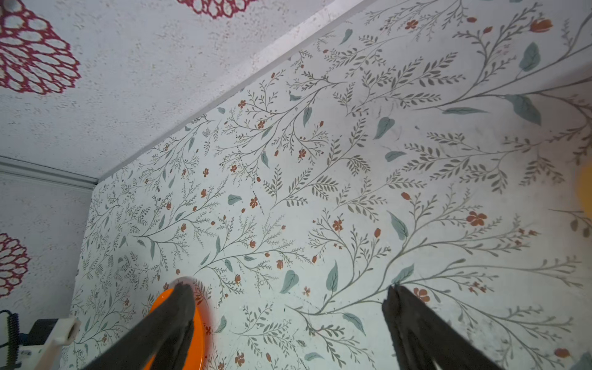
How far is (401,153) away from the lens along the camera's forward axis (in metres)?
0.25

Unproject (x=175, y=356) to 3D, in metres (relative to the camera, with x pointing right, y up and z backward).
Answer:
(-0.046, -0.064, -0.081)

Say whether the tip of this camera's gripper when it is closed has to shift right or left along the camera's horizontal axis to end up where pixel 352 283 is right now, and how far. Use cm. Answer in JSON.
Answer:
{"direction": "right", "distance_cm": 6.9}

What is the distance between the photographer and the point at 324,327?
242 mm

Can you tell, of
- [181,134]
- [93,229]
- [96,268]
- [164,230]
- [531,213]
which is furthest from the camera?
[93,229]

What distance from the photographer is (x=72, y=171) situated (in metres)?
0.64

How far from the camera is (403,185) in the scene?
240 millimetres

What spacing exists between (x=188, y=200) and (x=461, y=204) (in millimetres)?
434

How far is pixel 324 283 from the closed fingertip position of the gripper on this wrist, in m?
0.18

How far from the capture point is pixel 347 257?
0.817 feet

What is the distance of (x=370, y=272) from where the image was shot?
23.4cm

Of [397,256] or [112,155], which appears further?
[112,155]

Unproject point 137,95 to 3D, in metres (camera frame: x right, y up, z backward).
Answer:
(-0.345, 0.174, -0.457)

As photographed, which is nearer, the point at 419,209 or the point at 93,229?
the point at 419,209

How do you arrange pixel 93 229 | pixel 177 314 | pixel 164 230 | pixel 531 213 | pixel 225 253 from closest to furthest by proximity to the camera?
1. pixel 177 314
2. pixel 531 213
3. pixel 225 253
4. pixel 164 230
5. pixel 93 229

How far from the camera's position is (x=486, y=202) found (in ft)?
0.66

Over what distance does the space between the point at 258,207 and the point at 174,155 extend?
28.2 centimetres

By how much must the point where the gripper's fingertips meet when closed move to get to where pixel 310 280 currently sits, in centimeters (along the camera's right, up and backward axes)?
(2.2, -6.9, -16.9)

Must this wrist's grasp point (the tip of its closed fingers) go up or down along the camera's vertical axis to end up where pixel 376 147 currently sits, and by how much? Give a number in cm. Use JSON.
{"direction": "up", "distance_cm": 9.0}

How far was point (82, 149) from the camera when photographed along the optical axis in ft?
1.85

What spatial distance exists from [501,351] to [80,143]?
85.5 centimetres

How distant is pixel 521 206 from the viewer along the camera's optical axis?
19.0cm

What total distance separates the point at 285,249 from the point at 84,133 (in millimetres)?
595

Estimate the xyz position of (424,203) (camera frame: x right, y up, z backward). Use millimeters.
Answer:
(142, -24, -226)

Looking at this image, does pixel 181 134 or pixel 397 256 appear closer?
pixel 397 256

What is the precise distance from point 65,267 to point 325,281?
30.74 inches

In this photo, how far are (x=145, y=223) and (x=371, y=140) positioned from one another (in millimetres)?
501
